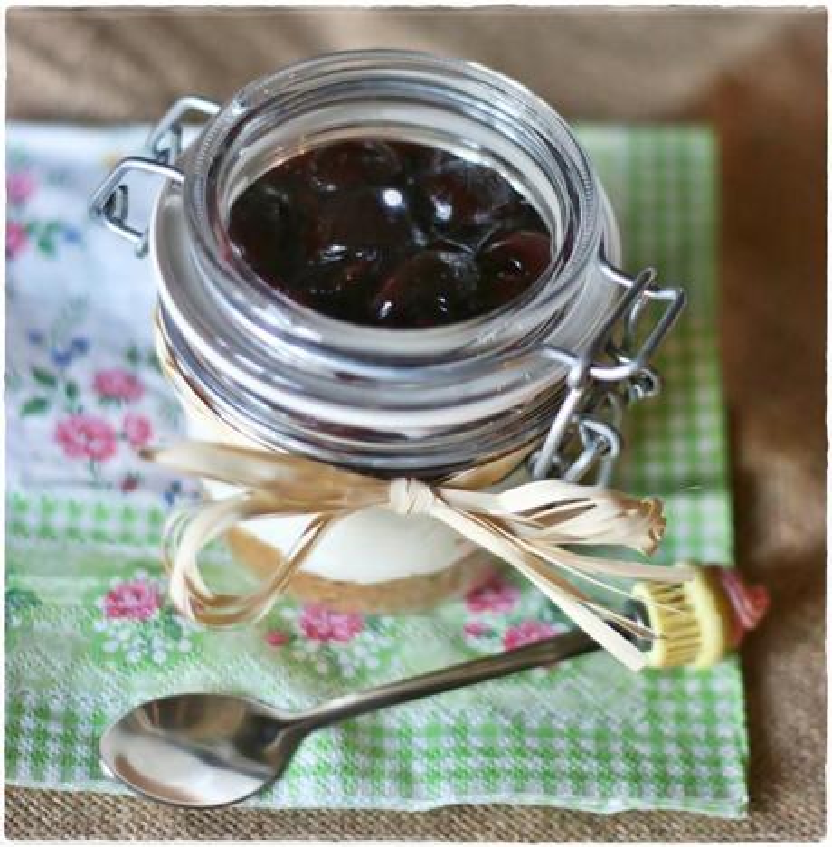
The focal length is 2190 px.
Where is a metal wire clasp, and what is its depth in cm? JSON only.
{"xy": [606, 380], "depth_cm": 42.5}
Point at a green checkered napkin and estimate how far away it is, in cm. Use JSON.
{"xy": [326, 652], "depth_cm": 47.8}
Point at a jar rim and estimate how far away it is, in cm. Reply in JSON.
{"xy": [362, 377], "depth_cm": 41.2}
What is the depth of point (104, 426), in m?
0.514
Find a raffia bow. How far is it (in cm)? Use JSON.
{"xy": [449, 502], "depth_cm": 42.8}
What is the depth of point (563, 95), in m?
0.593
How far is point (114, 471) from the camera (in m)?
0.506
